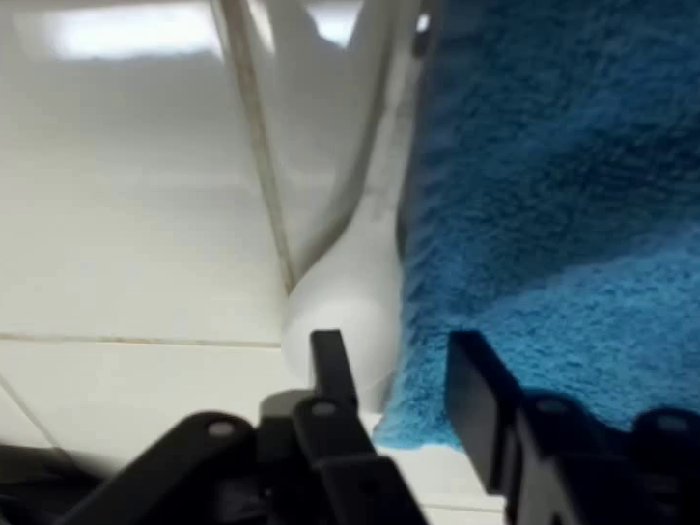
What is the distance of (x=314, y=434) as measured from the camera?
0.383 ft

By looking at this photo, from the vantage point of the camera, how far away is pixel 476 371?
15.1 cm

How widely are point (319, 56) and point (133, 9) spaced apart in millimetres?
33

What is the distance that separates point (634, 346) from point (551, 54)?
0.08 meters

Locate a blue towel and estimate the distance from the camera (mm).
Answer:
[575,198], 140 mm

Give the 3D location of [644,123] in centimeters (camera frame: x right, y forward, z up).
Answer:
(4.9, 12.7, 2.3)

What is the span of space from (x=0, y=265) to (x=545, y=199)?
13.8 cm

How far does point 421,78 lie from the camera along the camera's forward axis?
12.9cm

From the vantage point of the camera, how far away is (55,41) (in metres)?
0.13

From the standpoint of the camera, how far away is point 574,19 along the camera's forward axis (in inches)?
4.54

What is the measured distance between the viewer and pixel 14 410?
25.2cm

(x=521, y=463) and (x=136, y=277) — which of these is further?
(x=136, y=277)

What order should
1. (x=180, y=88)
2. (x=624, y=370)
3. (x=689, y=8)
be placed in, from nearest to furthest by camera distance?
(x=689, y=8), (x=180, y=88), (x=624, y=370)

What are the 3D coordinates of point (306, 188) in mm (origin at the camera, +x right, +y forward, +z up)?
(-10, 152, 16)

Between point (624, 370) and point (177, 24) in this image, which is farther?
point (624, 370)

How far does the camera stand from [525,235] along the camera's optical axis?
0.15 meters

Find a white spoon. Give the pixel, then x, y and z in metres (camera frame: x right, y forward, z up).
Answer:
[344,305], at (-0.002, 0.170, -0.010)

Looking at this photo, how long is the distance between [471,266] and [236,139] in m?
0.06

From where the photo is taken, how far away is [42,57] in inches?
5.11
